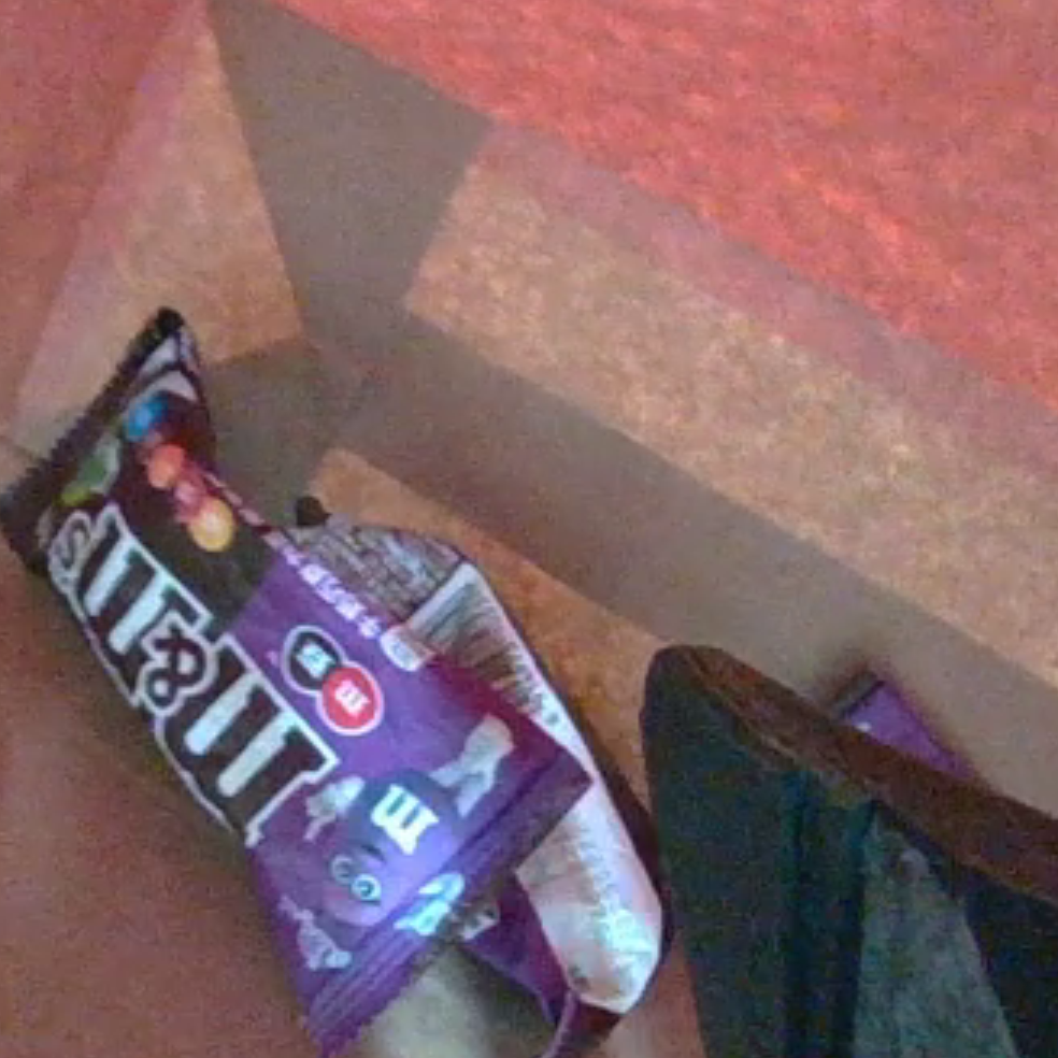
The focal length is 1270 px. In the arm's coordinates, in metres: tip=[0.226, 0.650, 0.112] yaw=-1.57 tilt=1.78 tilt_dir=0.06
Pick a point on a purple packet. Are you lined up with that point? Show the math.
Purple packet: pixel (385, 788)
Going straight down, the gripper lands at: (171, 1006)
Error right in the image ≈ 0.023 m
Error up in the image ≈ 0.015 m
Image right, in the arm's axes = (cos(yaw), sin(yaw)) = (cos(-1.57), sin(-1.57)) = (0.001, -1.000)
Image up, in the arm's axes = (-sin(yaw), cos(yaw)) = (1.000, 0.001)
Move = error right × image right + error up × image up = 0.023 × (0.001, -1.000) + 0.015 × (1.000, 0.001) = (0.015, -0.023) m
New position = tip + move = (0.226, 0.650) + (0.015, -0.023) = (0.241, 0.627) m
Length of the move = √(0.015² + (-0.023)²) = 0.027 m
Lined up (within 0.02 m)? 0.027 ≥ 0.02, so no
